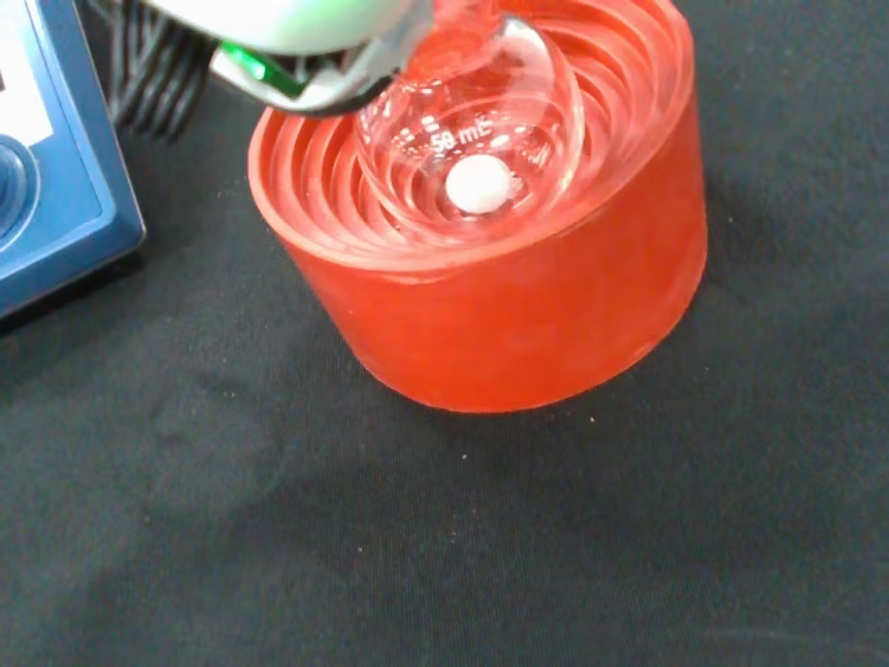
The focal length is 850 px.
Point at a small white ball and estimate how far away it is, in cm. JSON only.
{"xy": [479, 179], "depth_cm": 16.4}
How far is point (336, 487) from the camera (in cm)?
18.6
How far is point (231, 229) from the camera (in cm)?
25.0
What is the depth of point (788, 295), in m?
0.18
